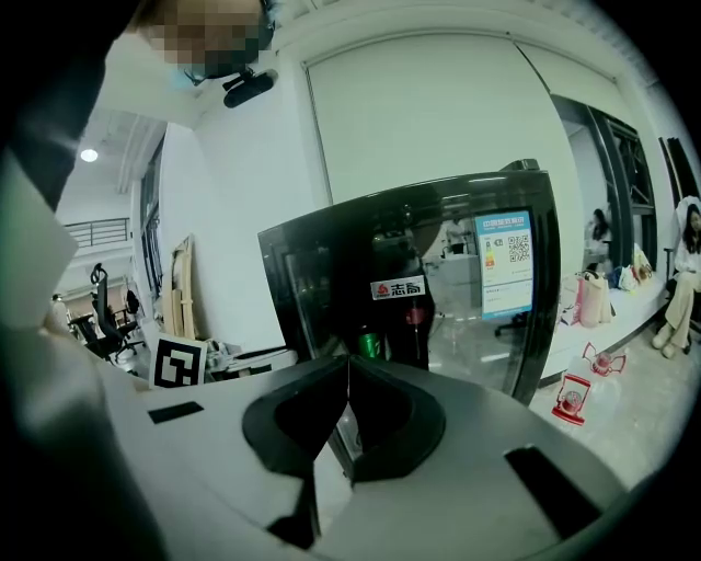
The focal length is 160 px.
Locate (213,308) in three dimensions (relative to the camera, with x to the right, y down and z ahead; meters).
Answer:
(-1.251, 0.276, 1.220)

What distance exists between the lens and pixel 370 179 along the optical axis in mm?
824

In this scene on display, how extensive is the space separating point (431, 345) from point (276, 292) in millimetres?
384

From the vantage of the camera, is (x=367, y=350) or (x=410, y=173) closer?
(x=367, y=350)

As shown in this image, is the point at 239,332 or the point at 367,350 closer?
the point at 367,350

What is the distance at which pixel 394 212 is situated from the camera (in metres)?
0.166

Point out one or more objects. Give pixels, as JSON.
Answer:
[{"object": "water jug", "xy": [577, 389]}, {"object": "fridge", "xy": [438, 285]}]

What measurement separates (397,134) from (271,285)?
100.9cm

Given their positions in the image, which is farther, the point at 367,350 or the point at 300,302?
the point at 367,350

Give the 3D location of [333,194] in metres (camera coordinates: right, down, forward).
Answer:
(-0.108, -0.484, 0.899)

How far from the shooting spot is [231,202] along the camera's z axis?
3.068 feet

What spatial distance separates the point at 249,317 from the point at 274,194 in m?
0.863

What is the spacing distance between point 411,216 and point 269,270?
0.205 metres

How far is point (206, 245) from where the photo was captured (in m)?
1.097

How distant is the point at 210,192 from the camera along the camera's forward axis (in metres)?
0.985

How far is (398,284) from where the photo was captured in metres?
0.183

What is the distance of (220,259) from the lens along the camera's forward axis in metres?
1.065

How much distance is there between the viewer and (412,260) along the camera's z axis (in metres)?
0.173
